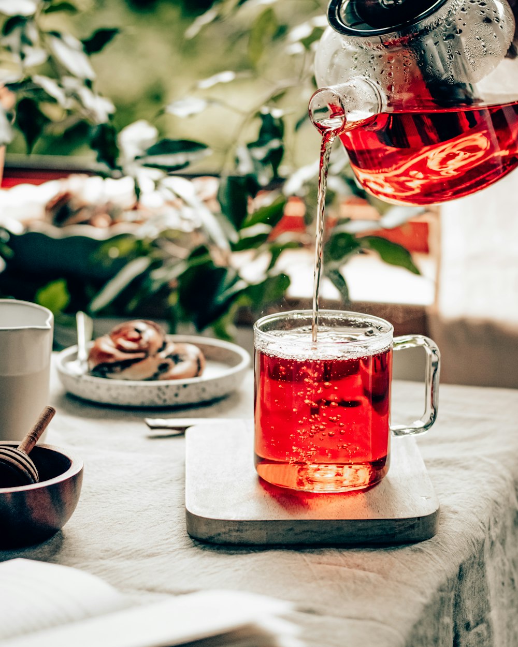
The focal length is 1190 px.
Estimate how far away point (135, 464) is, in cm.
82.7
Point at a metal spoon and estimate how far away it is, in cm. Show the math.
Position in the image: (178, 425)
Edge pixels: (149, 428), (234, 418)
Size in the image = sqrt((234 - 149)^2 + (428 - 418)^2) = 86 px
Actual size: about 6.4 cm
Depth = focal length * actual size / size in the image = 1190 * 6.4 / 86 = 88.6 cm
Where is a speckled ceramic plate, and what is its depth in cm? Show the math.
Position in the image: (163, 390)
Edge pixels: (66, 388), (248, 367)
Size in the image = sqrt((248 - 66)^2 + (388 - 367)^2) = 183 px
Actual size: about 14.7 cm
Depth = focal length * actual size / size in the image = 1190 * 14.7 / 183 = 95.6 cm
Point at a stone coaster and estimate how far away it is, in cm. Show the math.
Position in the image: (296, 511)
Edge pixels: (185, 486), (437, 513)
Size in the image = sqrt((437 - 185)^2 + (513 - 486)^2) = 253 px
Actual size: about 15.5 cm
Depth = focal length * actual size / size in the image = 1190 * 15.5 / 253 = 72.9 cm
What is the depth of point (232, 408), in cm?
96.6
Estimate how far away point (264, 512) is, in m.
0.716
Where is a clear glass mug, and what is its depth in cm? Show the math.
Position in the image: (330, 399)
Edge pixels: (302, 489), (356, 312)
Size in the image = sqrt((356 - 302)^2 + (489 - 312)^2) = 185 px
Actual size: about 11.5 cm
Depth = focal length * actual size / size in the image = 1190 * 11.5 / 185 = 74.0 cm
